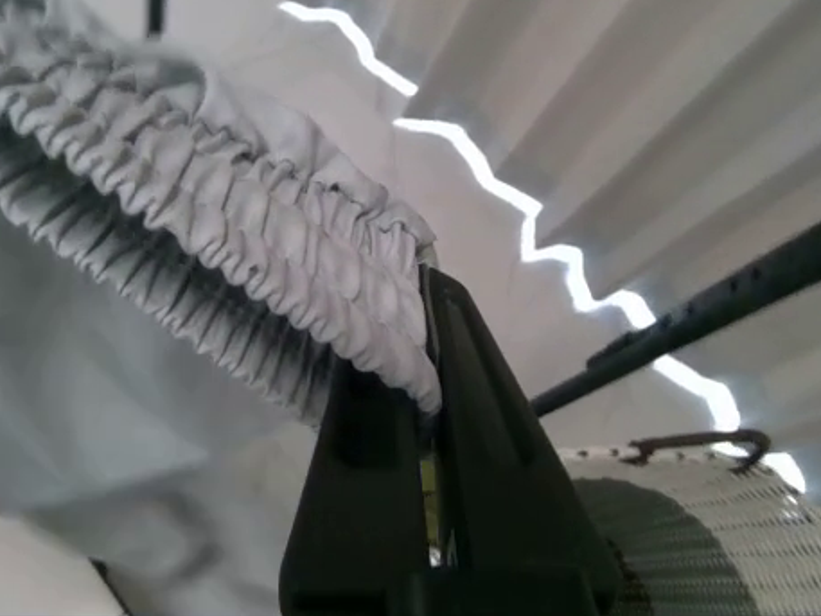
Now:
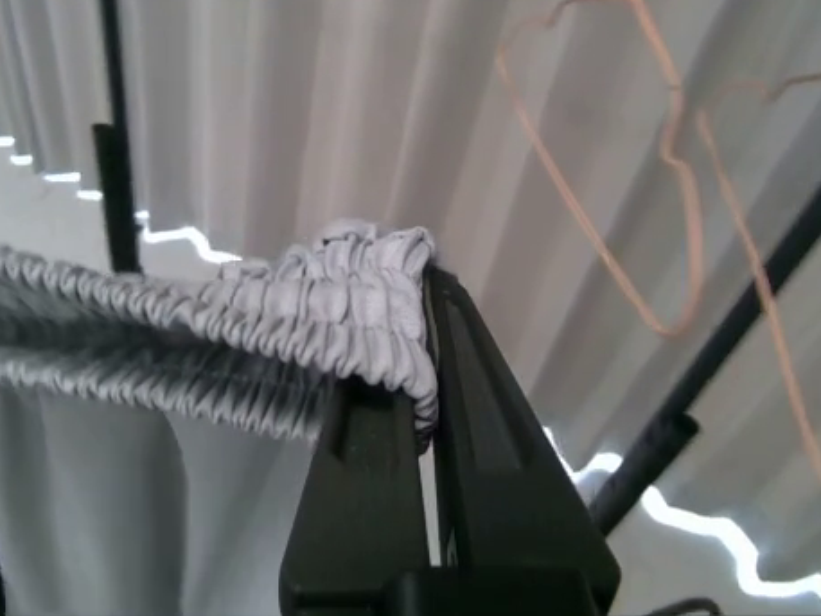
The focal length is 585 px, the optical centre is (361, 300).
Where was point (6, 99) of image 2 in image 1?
out of view
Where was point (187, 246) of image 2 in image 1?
out of view
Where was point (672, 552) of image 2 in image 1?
[660, 398]
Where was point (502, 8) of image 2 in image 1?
out of view
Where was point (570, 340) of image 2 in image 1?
[653, 155]
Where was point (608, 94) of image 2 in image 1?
out of view
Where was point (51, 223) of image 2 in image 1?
out of view
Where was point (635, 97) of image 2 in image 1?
out of view
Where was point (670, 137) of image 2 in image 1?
out of view
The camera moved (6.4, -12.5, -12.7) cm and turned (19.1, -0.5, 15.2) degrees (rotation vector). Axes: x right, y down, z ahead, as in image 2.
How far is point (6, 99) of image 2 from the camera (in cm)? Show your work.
Same point in image 1: out of view, so can't triangulate
Depth by eye ≈ 191.3 cm
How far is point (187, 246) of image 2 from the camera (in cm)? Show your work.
Same point in image 1: out of view, so can't triangulate
Depth by eye ≈ 181.9 cm
